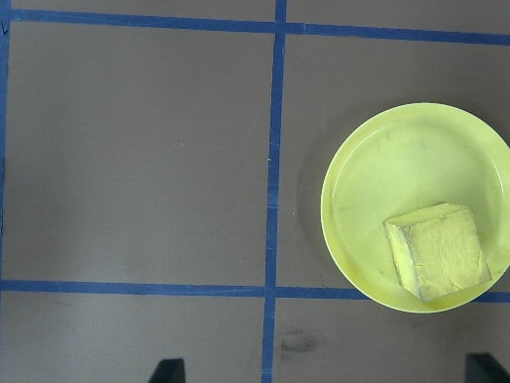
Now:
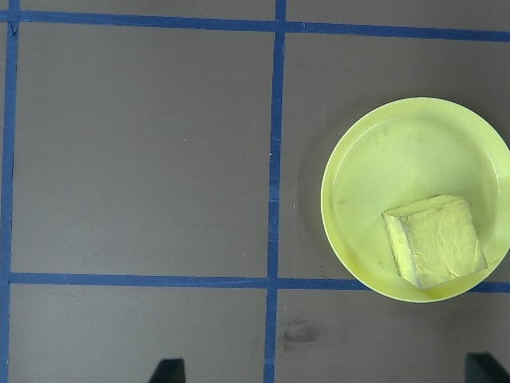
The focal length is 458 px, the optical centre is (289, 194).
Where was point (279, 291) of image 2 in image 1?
[277, 300]
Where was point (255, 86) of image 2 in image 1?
[253, 90]
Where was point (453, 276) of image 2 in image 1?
[456, 288]
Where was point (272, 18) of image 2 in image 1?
[272, 19]
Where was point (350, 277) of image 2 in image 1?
[349, 286]
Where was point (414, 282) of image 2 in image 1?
[416, 293]
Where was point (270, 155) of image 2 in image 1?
[269, 160]
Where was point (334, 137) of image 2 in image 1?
[335, 142]
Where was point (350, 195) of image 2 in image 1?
[350, 203]
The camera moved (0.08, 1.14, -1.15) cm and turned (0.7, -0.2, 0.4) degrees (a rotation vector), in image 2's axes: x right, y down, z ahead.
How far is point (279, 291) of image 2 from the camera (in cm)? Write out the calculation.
Same point in image 1: (277, 300)
Lens distortion: small
Without the rotation = (277, 300) rotated by (-0.7, 0.2, -0.4) degrees = (279, 306)
Shift in y = 306 - 291 = 15 px
Pixels from centre = 306 - 194 = 112 px
Depth = (focal length × move down - pixels from centre × move ahead) / shift = (458 × 1.14 - 112 × (-1.15)) / 15 = (522.12 - (-128.8)) / 15 = 650.92 / 15 = 43.4 cm
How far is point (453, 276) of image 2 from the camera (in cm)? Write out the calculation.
Same point in image 1: (456, 288)
Lens distortion: small
Without the rotation = (456, 288) rotated by (-0.7, 0.2, -0.4) degrees = (459, 293)
Shift in y = 293 - 276 = 17 px
Pixels from centre = 293 - 194 = 99 px
Depth = (focal length × move down - pixels from centre × move ahead) / shift = (458 × 1.14 - 99 × (-1.15)) / 17 = (522.12 - (-113.85)) / 17 = 635.97 / 17 = 37.4 cm
